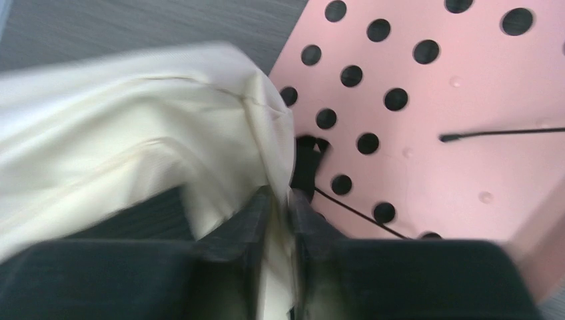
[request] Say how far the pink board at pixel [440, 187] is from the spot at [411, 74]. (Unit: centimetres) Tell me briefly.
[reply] Straight line: 9.5cm.
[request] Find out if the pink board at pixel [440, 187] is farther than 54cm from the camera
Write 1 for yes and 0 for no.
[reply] 0
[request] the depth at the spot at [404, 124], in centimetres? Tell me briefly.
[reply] Estimated at 23.8cm.
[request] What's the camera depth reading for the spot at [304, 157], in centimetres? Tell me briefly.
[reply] 26.3cm or so.
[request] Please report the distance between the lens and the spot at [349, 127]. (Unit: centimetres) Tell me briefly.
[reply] 25.4cm or so.
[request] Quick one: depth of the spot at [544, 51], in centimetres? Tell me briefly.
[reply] That's 20.5cm.
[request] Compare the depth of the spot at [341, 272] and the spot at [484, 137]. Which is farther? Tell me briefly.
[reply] I'd go with the spot at [484, 137].
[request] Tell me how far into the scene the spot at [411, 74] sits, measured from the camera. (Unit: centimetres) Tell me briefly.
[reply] Close to 23.5cm.
